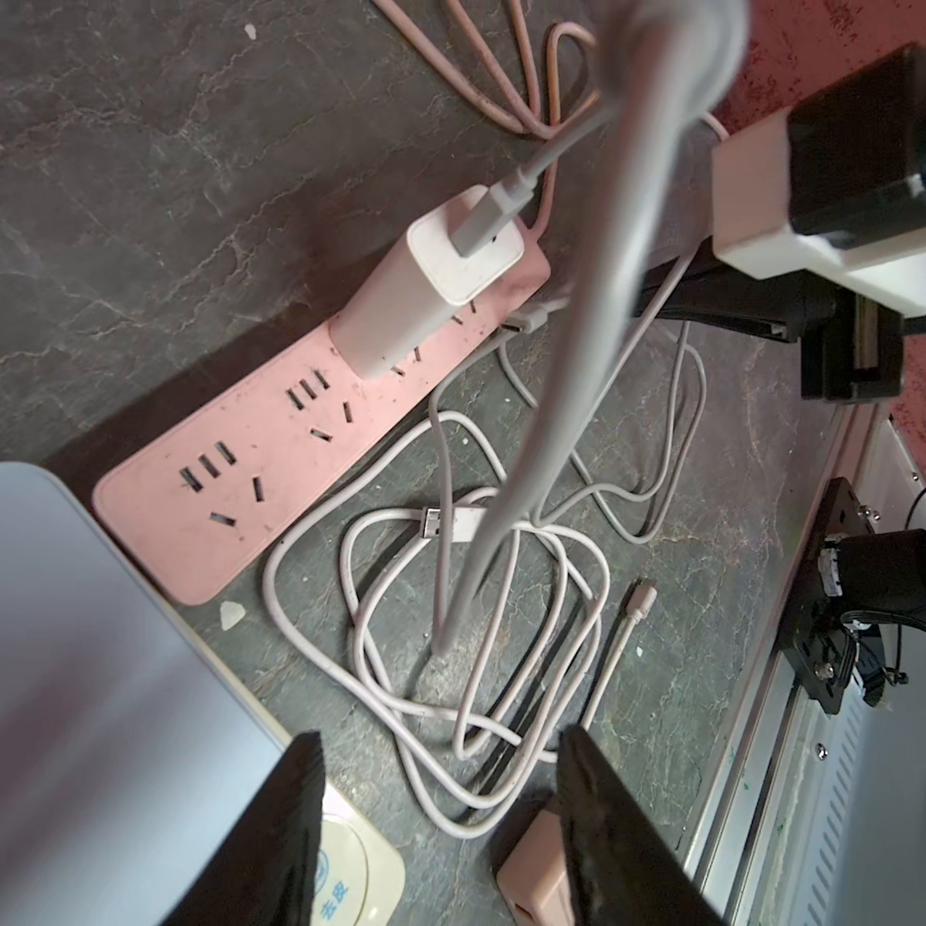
In the plane normal to the approach direction, the tool must move to align with the white charger block by 0.4 centimetres left and 6.4 centimetres up.
From the end effector fingertips to the pink power strip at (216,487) it is 10.3 centimetres.
The forward distance from the fingertips along the tool axis to the white charger block is 9.1 centimetres.
